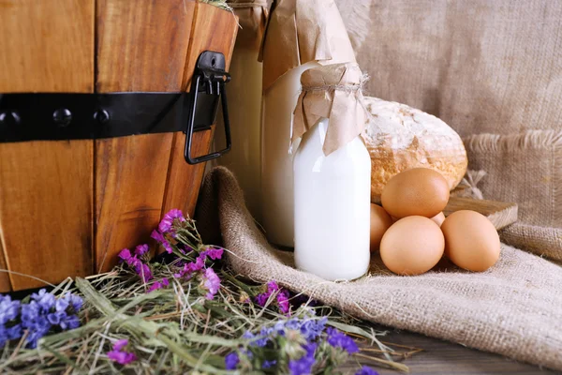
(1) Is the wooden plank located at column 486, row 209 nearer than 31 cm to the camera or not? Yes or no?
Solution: no
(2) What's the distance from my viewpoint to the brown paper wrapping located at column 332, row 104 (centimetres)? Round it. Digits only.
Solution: 59
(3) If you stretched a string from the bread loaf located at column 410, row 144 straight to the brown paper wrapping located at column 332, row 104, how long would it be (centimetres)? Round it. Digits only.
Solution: 21
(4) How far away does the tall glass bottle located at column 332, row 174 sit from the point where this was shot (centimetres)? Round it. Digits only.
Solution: 60
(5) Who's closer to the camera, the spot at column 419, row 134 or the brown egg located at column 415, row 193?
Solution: brown egg located at column 415, row 193
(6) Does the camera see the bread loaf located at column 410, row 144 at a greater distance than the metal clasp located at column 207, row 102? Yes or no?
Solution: yes
